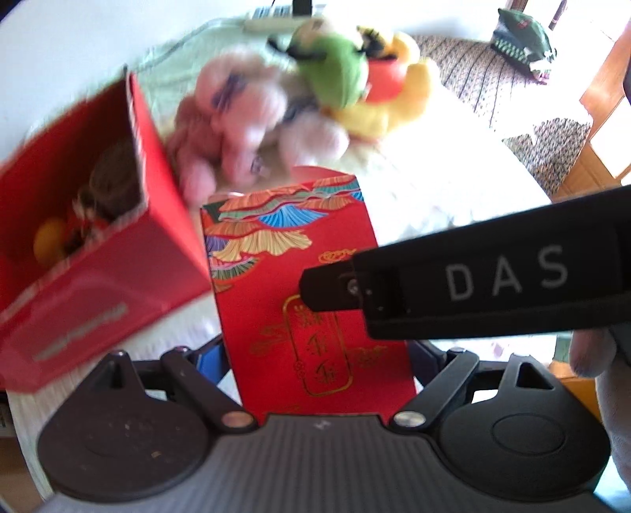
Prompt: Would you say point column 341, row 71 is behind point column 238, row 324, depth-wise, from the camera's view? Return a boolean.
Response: True

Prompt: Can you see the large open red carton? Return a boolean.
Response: True

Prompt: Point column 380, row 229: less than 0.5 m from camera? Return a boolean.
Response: True

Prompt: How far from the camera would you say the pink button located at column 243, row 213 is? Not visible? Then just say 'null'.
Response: null

